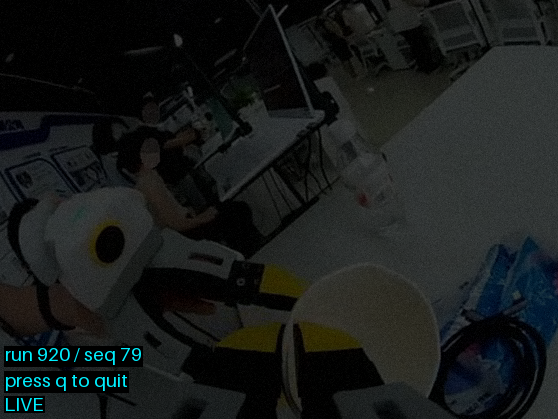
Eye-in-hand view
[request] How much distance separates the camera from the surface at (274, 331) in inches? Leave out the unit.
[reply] 3.6
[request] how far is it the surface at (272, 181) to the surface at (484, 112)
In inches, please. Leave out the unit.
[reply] 59.8
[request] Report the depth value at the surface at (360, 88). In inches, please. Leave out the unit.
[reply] 147.2
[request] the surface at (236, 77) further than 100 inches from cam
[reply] yes
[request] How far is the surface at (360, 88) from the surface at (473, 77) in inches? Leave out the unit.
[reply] 145.2
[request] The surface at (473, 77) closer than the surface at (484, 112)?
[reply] no
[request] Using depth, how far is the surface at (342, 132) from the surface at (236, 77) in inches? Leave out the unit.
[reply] 191.1
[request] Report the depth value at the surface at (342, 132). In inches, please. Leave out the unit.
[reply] 11.1
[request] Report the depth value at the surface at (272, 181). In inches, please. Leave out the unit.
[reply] 72.1
